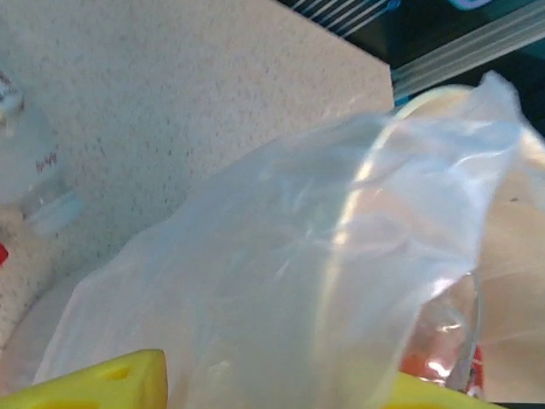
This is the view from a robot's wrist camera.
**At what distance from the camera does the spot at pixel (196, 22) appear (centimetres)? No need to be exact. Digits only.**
50

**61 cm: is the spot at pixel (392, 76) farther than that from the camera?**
Yes

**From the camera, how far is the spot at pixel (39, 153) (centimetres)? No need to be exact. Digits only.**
29

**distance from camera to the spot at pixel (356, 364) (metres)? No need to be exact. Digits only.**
0.08

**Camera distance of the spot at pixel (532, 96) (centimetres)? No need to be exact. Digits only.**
68

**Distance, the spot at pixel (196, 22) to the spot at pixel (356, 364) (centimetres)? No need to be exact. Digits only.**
49

